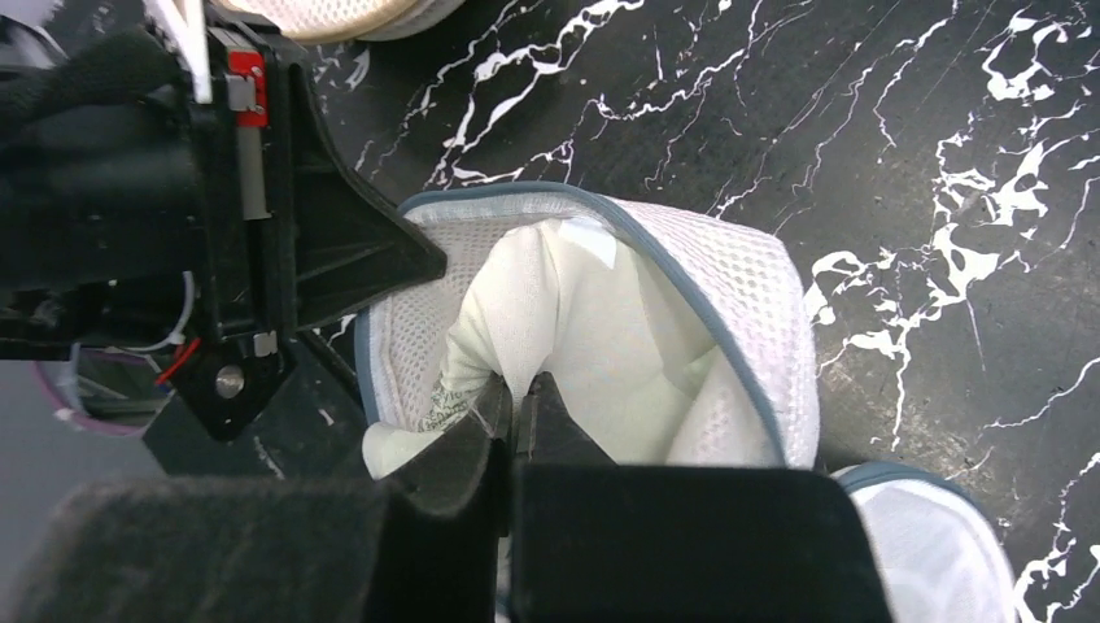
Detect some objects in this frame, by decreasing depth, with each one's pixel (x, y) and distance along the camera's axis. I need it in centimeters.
white mesh fabric basket: [938, 558], 20.7 cm
white mesh fabric basket: [755, 404], 16.8 cm

